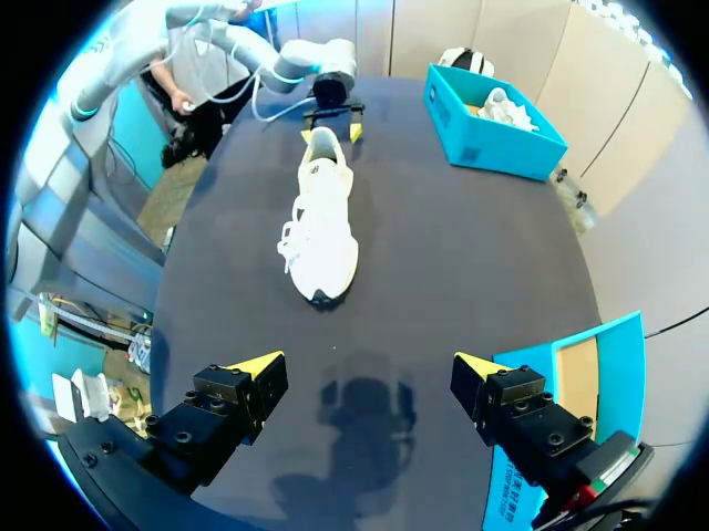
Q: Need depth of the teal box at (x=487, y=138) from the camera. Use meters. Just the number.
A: 0.386
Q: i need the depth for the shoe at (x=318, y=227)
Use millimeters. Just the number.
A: 307
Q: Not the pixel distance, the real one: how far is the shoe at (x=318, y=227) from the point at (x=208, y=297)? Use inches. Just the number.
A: 9.7
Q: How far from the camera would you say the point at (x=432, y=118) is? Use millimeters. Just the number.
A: 547
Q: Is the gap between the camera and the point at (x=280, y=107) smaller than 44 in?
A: yes
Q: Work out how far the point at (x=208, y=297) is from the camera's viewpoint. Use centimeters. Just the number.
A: 34.6
